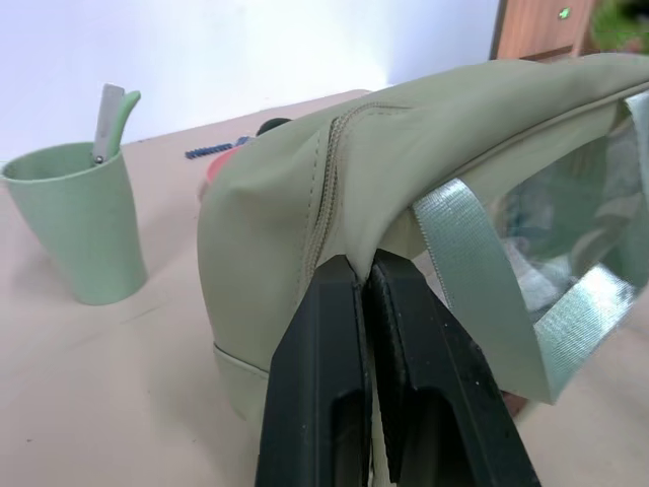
The camera depth at the green pouch located at (75, 202) is 25.9 cm.
Tip to tip, the green pouch located at (75, 202) measures about 12.0 cm.
